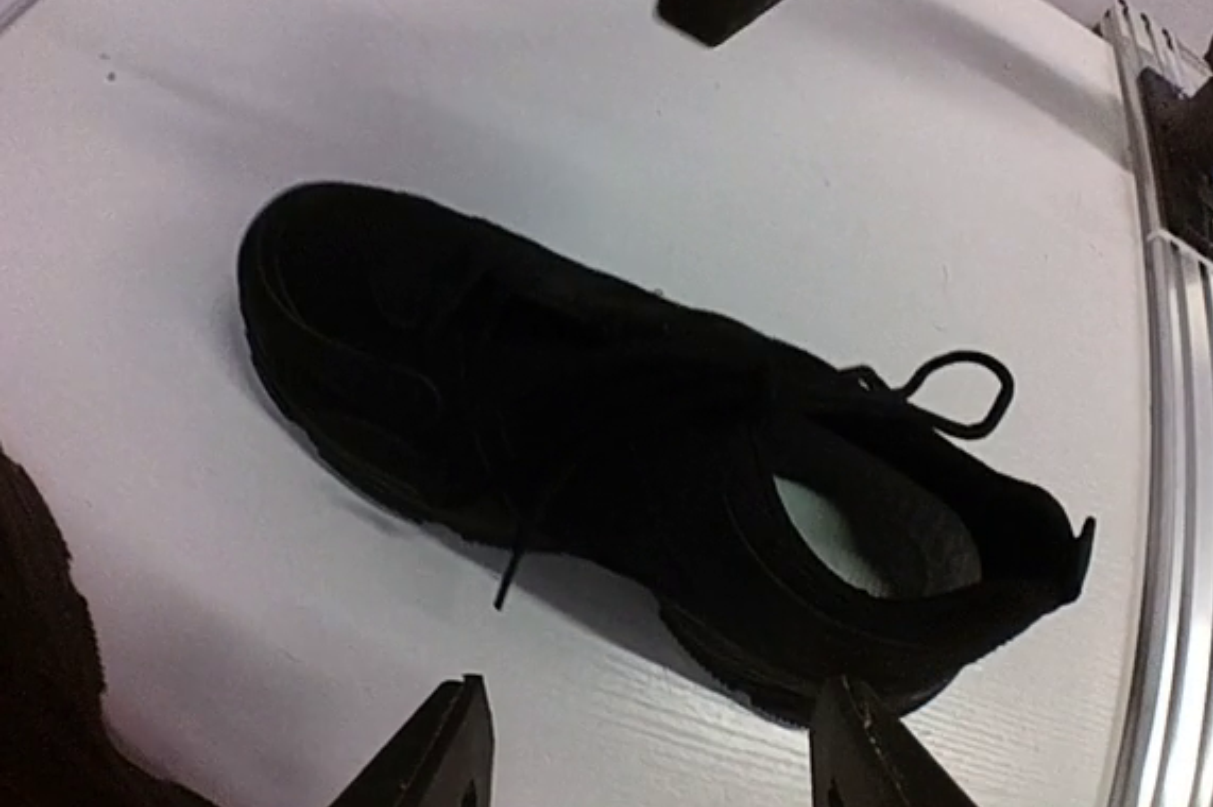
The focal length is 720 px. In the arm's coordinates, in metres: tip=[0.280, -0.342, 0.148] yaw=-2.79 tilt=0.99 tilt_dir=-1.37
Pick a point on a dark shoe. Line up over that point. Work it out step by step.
Dark shoe: at (517, 398)
Going straight down, the gripper lands at: (566, 717)
Error right in the image ≈ -0.024 m
Error up in the image ≈ 0.077 m
Image right, in the arm's axes = (cos(yaw), sin(yaw)) = (cos(-2.79), sin(-2.79)) = (-0.939, -0.344)
Image up, in the arm's axes = (-sin(yaw), cos(yaw)) = (0.344, -0.939)
Move = error right × image right + error up × image up = -0.024 × (-0.939, -0.344) + 0.077 × (0.344, -0.939) = (0.049, -0.064) m
Target = tip + move = (0.280, -0.342) + (0.049, -0.064) = (0.329, -0.406) m
Distance to move = √(0.049² + (-0.064)²) = 0.081 m
Lined up to begin with (within 0.02 m)? 0.081 ≥ 0.02, so no
